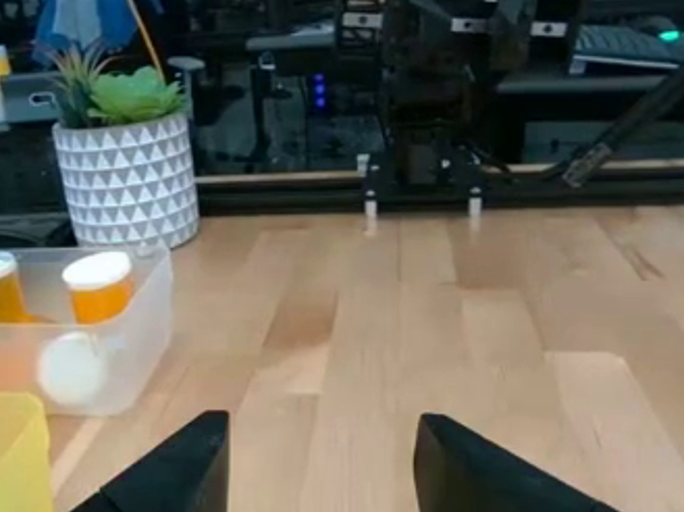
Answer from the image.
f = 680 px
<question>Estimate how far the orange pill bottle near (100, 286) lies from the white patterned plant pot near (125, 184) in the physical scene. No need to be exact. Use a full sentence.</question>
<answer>The orange pill bottle near (100, 286) lies at a distance from the white patterned plant pot near (125, 184) of about 0.23 m.</answer>
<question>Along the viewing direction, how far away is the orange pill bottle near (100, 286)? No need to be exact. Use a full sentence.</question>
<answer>From where the picture was taken, the orange pill bottle near (100, 286) is about 0.44 m away.</answer>
